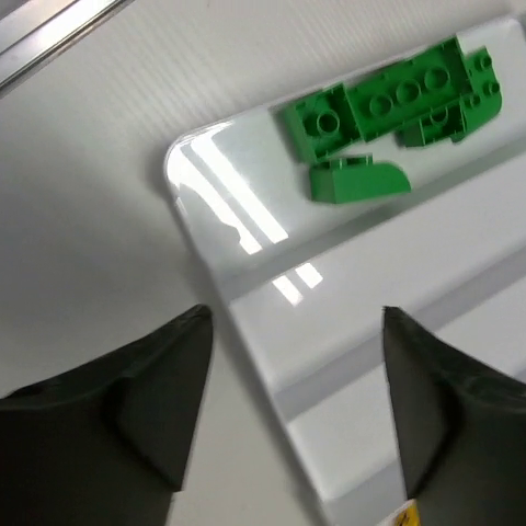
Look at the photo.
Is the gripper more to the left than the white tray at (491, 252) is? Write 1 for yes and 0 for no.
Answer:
1
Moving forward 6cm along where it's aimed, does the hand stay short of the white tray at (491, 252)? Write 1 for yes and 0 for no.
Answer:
1
